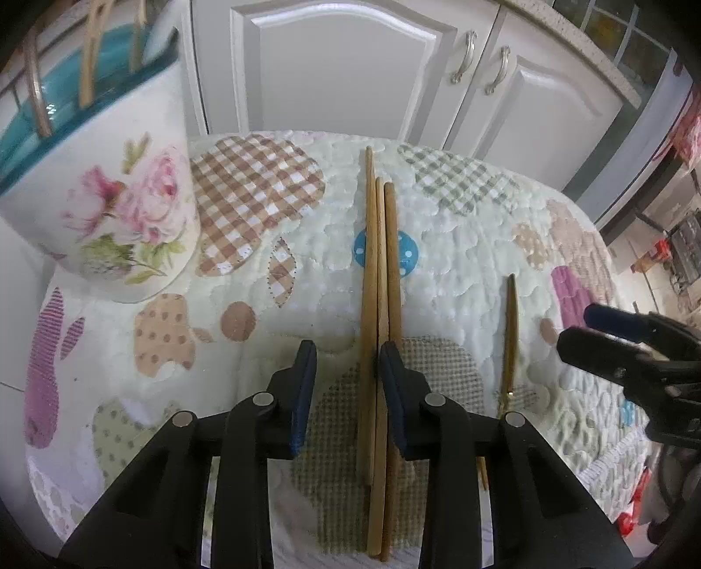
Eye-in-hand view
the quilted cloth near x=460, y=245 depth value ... 178 millimetres
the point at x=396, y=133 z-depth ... 429 millimetres
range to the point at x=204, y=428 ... 67 millimetres
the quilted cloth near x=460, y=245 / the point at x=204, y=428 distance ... 182 millimetres
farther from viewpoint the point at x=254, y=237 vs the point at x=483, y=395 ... the point at x=254, y=237
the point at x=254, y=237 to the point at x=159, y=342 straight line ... 86 millimetres
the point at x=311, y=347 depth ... 112 millimetres
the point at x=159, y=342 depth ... 119 millimetres
